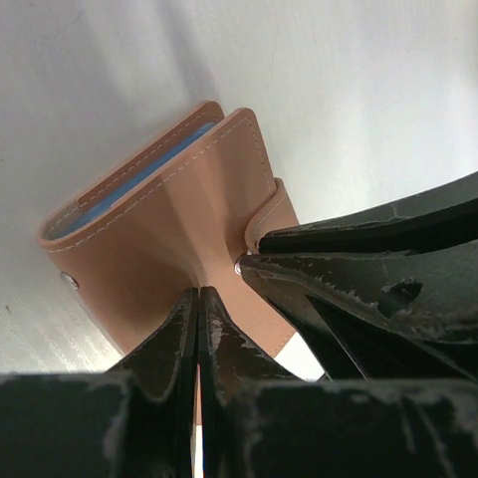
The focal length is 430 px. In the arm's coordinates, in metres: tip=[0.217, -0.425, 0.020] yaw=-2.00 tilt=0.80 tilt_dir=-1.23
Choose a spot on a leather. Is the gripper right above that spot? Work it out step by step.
Leather: pixel (163, 244)
Spot straight below the gripper: (173, 277)
Error right in the picture ≈ -0.014 m
Error up in the picture ≈ 0.022 m
Picture right, in the arm's axes = (cos(yaw), sin(yaw)) = (cos(-2.00), sin(-2.00)) = (-0.416, -0.909)
Picture up, in the arm's axes = (-sin(yaw), cos(yaw)) = (0.909, -0.416)
Move = error right × picture right + error up × picture up = -0.014 × (-0.416, -0.909) + 0.022 × (0.909, -0.416) = (0.026, 0.004) m
Goal = tip + move = (0.217, -0.425) + (0.026, 0.004) = (0.243, -0.421) m
Distance to move = √(0.026² + 0.004²) = 0.026 m
Lined up (within 0.02 m)? 0.026 ≥ 0.02, so no
